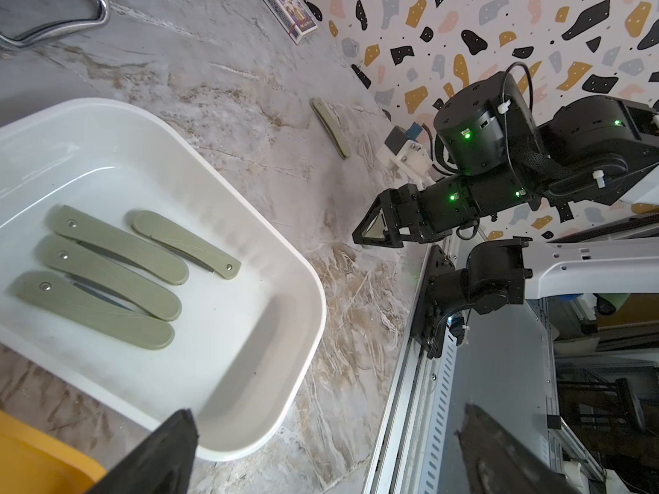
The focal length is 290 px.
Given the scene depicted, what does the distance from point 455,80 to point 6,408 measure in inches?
28.26

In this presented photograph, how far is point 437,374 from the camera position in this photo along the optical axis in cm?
45.1

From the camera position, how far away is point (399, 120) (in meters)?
0.66

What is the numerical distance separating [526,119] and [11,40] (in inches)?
16.68

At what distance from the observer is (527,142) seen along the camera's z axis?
0.871ft

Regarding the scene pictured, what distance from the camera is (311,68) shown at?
1.623 feet

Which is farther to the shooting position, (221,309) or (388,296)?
(388,296)

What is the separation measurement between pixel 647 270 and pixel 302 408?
40.9cm

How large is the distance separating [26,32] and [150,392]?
29.5 cm

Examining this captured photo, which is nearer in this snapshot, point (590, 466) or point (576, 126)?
point (576, 126)

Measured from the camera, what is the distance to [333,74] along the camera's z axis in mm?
533

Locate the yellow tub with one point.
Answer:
(12, 439)

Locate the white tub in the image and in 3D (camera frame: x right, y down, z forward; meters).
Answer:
[278, 302], at (-0.054, 0.056, 0.300)

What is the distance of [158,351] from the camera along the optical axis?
0.751 ft

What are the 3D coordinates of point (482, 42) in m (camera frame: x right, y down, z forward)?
(0.270, -0.336, 0.523)

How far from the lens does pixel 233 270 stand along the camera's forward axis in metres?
0.28

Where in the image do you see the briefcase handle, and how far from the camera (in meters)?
(33, 24), 0.250 meters

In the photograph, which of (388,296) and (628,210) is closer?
(388,296)

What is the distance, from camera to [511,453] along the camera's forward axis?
6.9cm

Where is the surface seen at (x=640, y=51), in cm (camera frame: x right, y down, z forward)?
(48.0, -28.2, 45.9)
